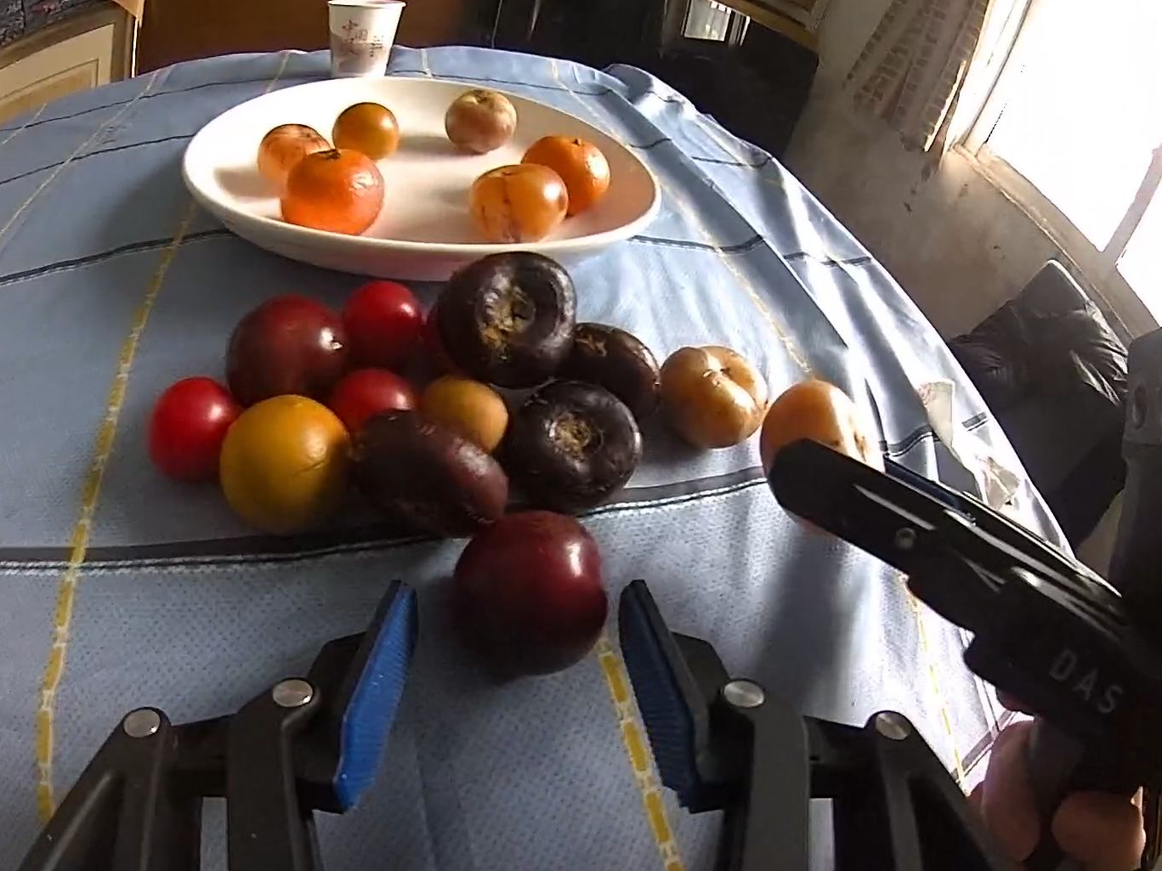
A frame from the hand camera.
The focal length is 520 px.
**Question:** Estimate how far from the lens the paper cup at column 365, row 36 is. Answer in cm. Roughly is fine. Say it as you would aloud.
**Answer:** Thirty-four centimetres

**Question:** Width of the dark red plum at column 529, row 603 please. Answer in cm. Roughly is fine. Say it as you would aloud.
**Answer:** Four centimetres

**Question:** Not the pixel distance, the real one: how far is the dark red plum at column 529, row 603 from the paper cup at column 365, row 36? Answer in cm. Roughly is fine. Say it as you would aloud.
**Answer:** Fifty centimetres

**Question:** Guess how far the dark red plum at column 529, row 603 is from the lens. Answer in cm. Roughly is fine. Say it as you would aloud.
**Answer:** Eleven centimetres

